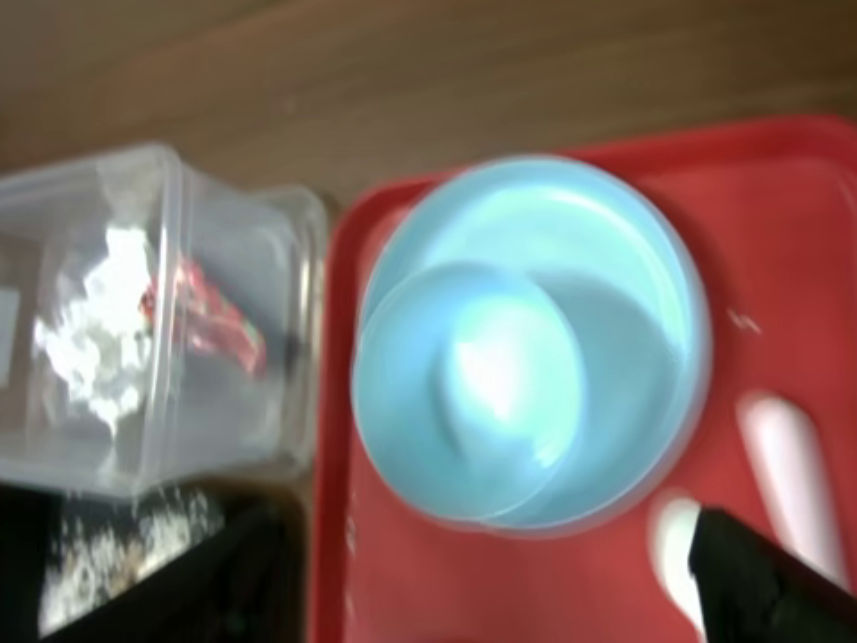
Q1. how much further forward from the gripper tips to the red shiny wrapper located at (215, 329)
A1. The approach-axis offset between the TCP and the red shiny wrapper located at (215, 329) is 8.4 inches.

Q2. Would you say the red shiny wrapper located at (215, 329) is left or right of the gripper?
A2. To reach the red shiny wrapper located at (215, 329), the hand has to go left.

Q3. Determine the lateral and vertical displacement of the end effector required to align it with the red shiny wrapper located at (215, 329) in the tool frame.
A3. To center the red shiny wrapper located at (215, 329) on the tool axis, the gripper moves 6.0 inches to the left and 2.5 inches down.

